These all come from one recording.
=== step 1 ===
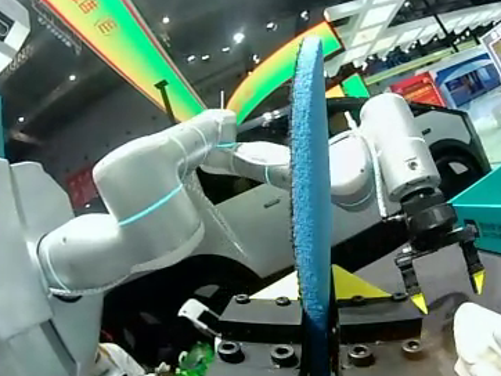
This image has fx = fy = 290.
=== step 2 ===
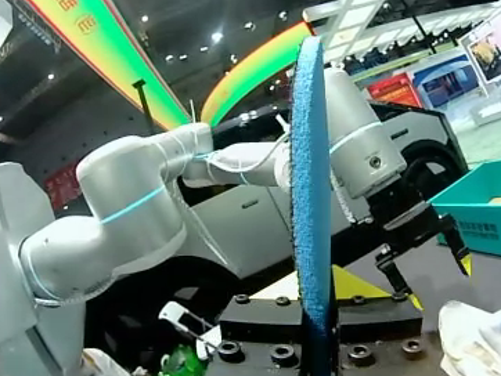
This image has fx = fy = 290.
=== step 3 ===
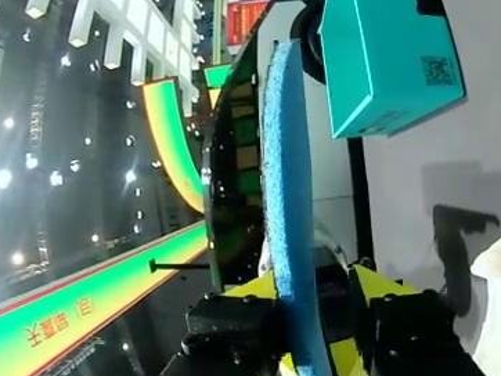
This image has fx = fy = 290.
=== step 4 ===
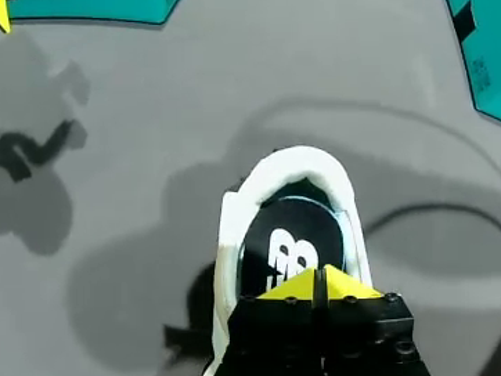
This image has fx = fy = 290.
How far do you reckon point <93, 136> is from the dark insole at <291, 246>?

0.21 meters

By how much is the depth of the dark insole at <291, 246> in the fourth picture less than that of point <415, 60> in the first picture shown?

6.04 meters

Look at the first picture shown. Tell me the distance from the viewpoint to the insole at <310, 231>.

0.08 meters

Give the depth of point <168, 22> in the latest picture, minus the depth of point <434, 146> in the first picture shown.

-2.21 meters

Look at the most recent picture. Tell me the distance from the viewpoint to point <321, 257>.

0.16 meters

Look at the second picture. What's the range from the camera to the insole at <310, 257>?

0.09 meters

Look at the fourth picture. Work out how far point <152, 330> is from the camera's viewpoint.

0.21 meters

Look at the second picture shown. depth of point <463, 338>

0.28 meters

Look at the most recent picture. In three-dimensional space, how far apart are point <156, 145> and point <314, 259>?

0.17 meters

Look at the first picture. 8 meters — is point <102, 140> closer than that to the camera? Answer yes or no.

yes

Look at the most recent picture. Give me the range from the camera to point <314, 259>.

0.16 meters

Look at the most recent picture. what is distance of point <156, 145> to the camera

0.25 meters

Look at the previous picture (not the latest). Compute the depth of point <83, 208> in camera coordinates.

5.29 meters

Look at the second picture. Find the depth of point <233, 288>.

2.71 meters

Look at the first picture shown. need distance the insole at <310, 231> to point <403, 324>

0.04 meters

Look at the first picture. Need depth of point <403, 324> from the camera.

0.07 meters

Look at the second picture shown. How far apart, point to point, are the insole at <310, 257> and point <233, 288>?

2.79 meters

